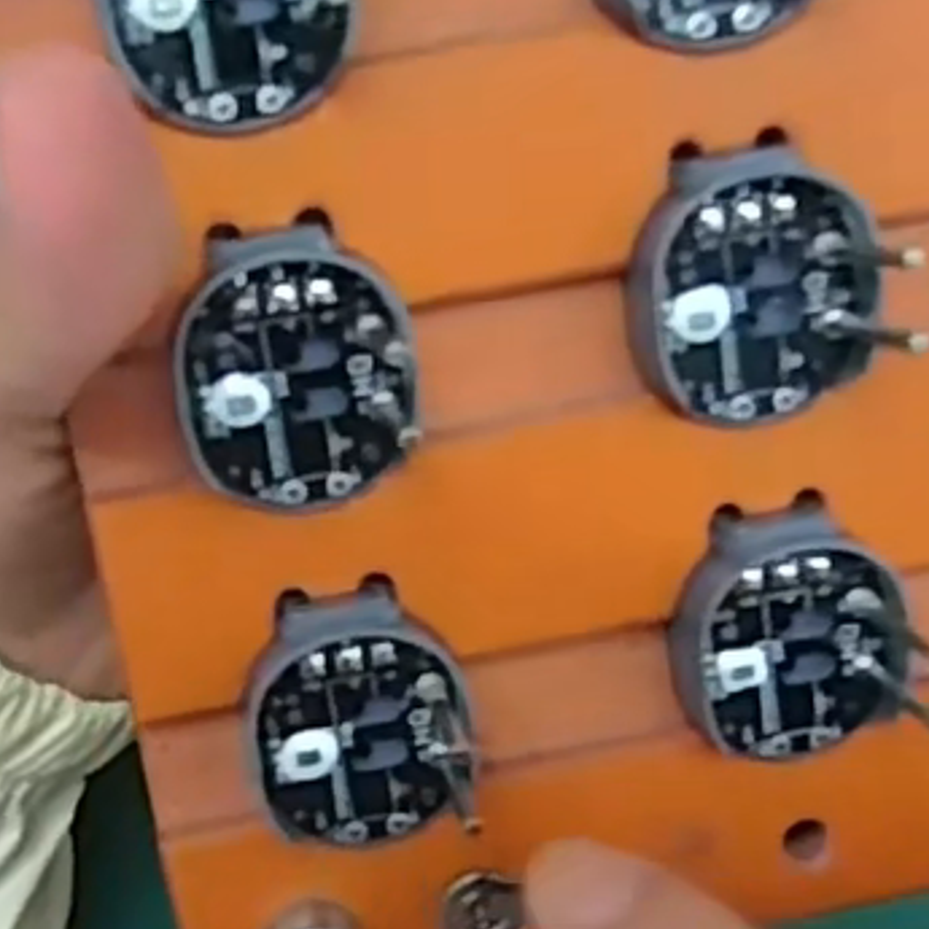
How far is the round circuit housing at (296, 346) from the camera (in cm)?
16.5
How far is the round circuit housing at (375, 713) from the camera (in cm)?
17.5
